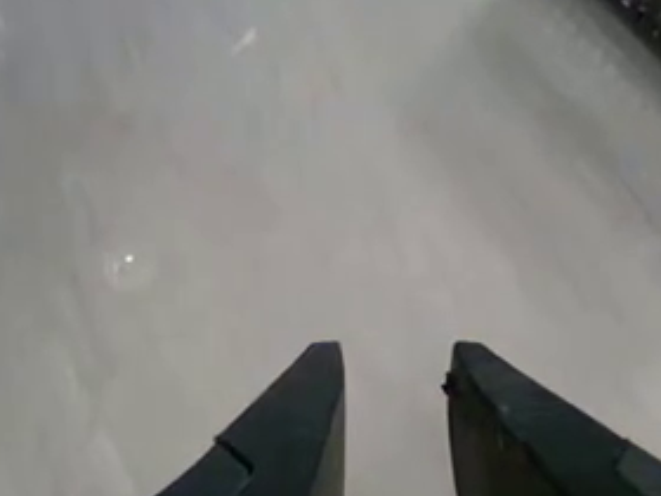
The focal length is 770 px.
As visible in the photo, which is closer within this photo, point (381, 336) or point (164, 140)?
point (381, 336)

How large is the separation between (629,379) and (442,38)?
0.408 feet

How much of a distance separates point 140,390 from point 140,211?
5.5 centimetres

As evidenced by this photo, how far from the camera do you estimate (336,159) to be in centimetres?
24.3

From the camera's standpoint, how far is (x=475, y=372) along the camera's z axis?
0.095m

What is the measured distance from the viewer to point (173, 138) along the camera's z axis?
246 millimetres

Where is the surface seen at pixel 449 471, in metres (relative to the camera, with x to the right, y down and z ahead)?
(0.033, 0.061, 0.210)

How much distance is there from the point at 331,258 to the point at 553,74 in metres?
0.097

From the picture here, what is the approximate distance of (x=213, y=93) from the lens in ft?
0.825

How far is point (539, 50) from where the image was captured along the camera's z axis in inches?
10.06

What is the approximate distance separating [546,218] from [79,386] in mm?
147

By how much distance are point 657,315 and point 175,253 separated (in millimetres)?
144

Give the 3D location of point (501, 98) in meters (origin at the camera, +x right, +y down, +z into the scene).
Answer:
(0.056, -0.049, 0.250)

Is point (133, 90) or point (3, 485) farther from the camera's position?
point (133, 90)

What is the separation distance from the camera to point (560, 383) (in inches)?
8.57

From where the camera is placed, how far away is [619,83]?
251 mm

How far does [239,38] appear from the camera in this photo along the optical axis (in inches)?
10.18

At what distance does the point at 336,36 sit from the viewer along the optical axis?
25.9cm

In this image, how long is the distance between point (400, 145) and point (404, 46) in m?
0.037

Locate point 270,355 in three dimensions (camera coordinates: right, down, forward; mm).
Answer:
(-17, 31, 222)

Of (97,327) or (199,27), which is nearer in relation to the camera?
(97,327)
